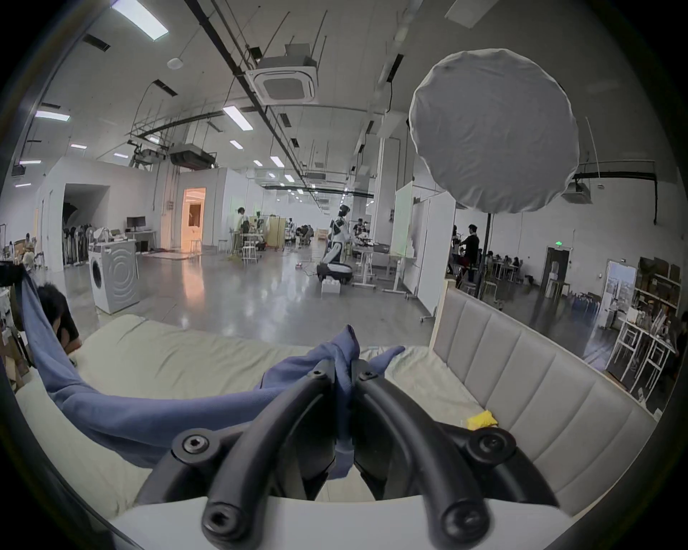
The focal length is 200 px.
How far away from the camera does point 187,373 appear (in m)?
0.589

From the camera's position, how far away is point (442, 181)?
889mm

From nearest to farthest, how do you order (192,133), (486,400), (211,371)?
1. (486,400)
2. (211,371)
3. (192,133)

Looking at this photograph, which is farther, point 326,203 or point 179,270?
point 326,203

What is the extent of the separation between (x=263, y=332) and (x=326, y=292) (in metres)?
1.646

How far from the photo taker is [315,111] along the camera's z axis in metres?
5.012

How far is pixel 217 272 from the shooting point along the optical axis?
398.6 cm

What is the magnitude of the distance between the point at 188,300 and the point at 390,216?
5.315 metres

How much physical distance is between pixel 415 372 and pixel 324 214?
22.491 ft

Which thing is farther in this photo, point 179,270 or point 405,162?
point 405,162

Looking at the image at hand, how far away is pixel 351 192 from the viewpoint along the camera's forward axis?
22.605 feet

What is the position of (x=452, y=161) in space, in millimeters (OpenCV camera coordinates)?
(512, -538, 779)

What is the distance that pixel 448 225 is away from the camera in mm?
2378

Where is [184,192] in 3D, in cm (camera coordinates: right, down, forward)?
(-570.1, -296.3, 541.8)

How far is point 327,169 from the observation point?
7201 mm

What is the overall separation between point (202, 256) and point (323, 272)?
4.162m

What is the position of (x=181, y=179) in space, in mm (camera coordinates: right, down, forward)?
(-5932, -3484, 5292)

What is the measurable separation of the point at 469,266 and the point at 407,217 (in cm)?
148.0

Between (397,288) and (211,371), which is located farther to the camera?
(397,288)

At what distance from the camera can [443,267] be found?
2.457m

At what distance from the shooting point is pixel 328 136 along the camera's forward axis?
6.197 meters

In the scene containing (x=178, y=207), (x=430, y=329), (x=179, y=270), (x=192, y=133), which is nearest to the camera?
(x=430, y=329)

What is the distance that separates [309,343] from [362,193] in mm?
6152
